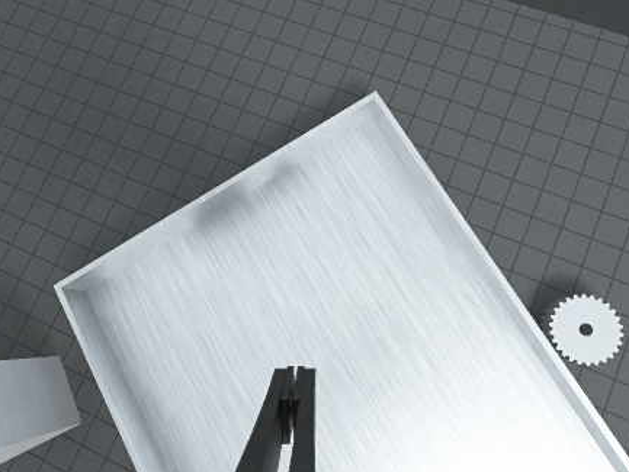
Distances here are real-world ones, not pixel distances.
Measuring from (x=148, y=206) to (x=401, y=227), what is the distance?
0.14 meters

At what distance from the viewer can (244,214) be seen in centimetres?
24.6

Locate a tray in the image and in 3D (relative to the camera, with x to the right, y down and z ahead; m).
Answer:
[401,378], at (0.042, 0.068, 0.219)

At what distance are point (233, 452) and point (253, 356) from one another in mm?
46

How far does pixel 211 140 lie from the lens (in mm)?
261

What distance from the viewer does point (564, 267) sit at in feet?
0.73

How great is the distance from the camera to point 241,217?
246 mm

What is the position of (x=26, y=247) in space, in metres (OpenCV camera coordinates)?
(-0.158, 0.007, 0.264)

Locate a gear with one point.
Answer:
[593, 330]

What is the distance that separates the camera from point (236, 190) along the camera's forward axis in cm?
23.9

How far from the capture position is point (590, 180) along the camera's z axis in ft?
0.75

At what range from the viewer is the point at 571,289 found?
0.718 ft

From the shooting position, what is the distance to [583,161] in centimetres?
23.0

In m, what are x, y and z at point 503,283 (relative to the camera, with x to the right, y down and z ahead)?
(0.084, 0.021, 0.203)
